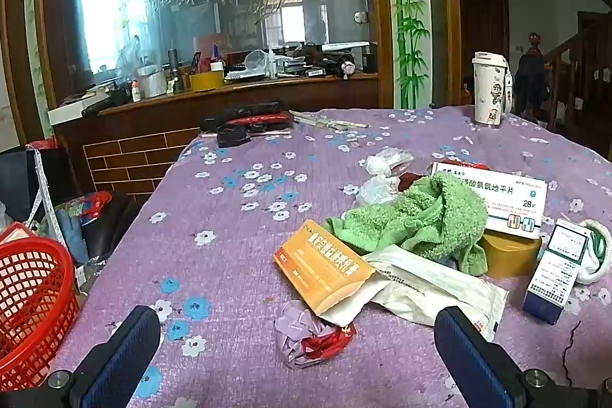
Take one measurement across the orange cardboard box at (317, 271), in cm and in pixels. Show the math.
True size ≈ 4.8 cm
Opposite edges: (297, 292), (345, 244)
Size in the image = sqrt((345 - 297)^2 + (292 - 244)^2) = 68 px
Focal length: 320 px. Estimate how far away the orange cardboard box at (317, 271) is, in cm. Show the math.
Distance = focal length * true size / size in the image = 320 * 4.8 / 68 = 22.6 cm
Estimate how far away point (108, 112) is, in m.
0.940
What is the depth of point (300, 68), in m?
0.950
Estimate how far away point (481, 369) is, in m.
0.069
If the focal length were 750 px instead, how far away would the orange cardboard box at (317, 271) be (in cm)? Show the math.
Distance = focal length * true size / size in the image = 750 * 4.8 / 68 = 52.9 cm
